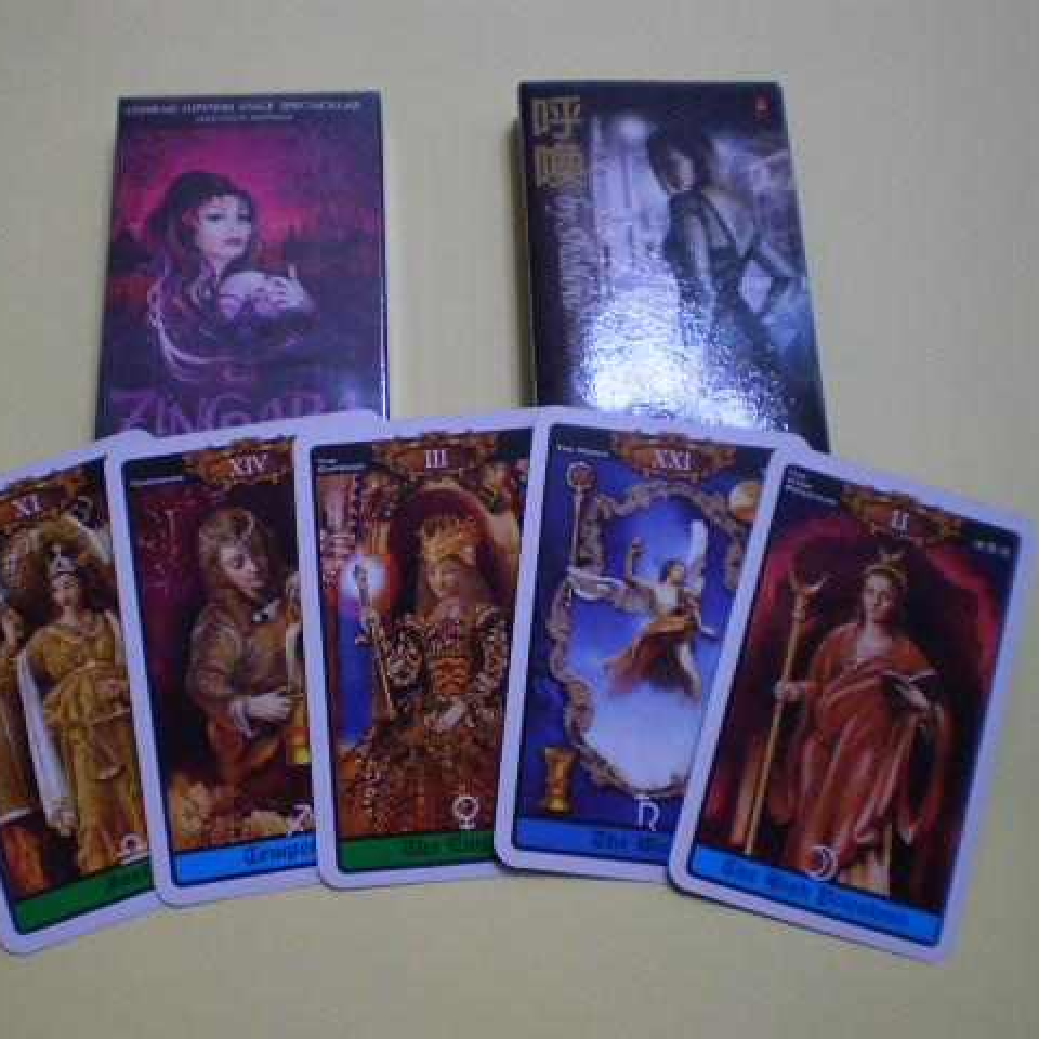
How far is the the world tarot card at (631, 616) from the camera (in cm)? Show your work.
Opposite edges: (673, 424), (619, 879)
Physical size ≈ 11.8 cm
Size in the image = sqrt((673 - 619)^2 + (879 - 424)^2) = 458 px
Focal length ≈ 1440 px
Depth = focal length * physical size / size in the image = 1440 * 11.8 / 458 = 37.1 cm
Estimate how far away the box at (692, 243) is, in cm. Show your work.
Opposite edges: (678, 81), (678, 418)
Physical size ≈ 9.6 cm
Size in the image = 418 - 81 = 337 px
Depth = focal length * physical size / size in the image = 1440 * 9.6 / 337 = 41.0 cm
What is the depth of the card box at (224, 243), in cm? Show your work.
Opposite edges: (237, 94), (237, 425)
Physical size ≈ 9.3 cm
Size in the image = 425 - 94 = 331 px
Depth = focal length * physical size / size in the image = 1440 * 9.3 / 331 = 40.5 cm
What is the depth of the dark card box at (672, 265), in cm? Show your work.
Opposite edges: (672, 81), (674, 417)
Physical size ≈ 9.5 cm
Size in the image = sqrt((674 - 672)^2 + (417 - 81)^2) = 336 px
Depth = focal length * physical size / size in the image = 1440 * 9.5 / 336 = 40.7 cm
